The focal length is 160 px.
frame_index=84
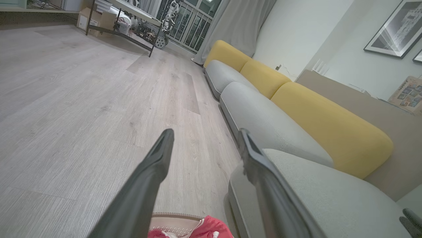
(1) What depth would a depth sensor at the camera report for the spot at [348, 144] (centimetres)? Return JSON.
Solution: {"value_cm": 108.6}
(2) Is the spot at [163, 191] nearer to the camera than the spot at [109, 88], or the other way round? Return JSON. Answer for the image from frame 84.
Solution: {"value": "spot at [163, 191]"}
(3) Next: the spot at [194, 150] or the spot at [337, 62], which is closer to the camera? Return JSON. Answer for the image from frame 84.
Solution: {"value": "spot at [194, 150]"}
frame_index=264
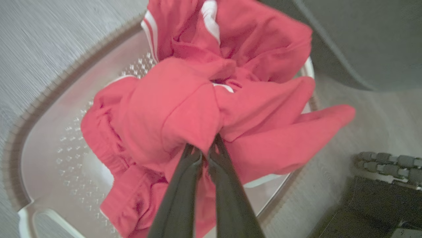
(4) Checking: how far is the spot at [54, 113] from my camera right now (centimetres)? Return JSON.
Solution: {"value_cm": 14.6}
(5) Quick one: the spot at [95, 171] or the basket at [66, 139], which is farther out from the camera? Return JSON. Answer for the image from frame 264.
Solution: {"value": "spot at [95, 171]"}
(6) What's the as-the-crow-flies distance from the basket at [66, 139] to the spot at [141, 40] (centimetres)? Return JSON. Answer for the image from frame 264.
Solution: {"value_cm": 13.7}
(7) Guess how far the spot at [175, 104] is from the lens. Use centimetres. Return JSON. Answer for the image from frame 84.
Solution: {"value_cm": 136.0}
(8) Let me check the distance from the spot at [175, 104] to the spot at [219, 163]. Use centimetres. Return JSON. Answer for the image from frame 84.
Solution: {"value_cm": 63.6}
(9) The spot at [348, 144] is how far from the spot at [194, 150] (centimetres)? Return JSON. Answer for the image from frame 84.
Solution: {"value_cm": 106.7}
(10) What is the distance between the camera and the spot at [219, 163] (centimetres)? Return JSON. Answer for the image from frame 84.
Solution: {"value_cm": 99.2}
